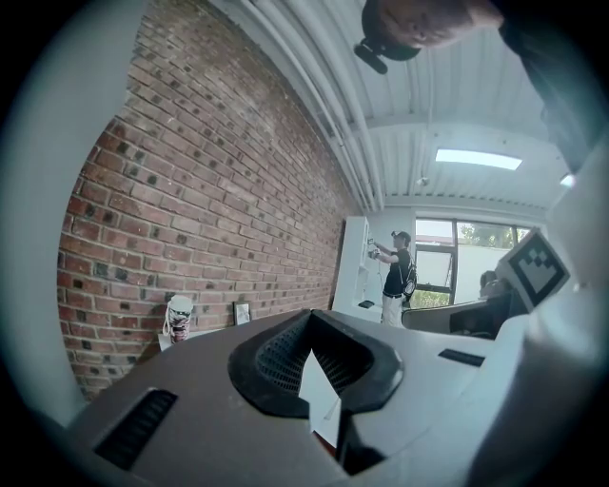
Out of point column 323, row 118 and point column 279, row 119, which one is the farther away?
point column 323, row 118
distance from camera to point column 339, row 298? (in m) Roughly is fine. Just the number.
1.7
Report the depth value at point column 399, row 165. (in m) Roughly is fine. Just the number.
1.9
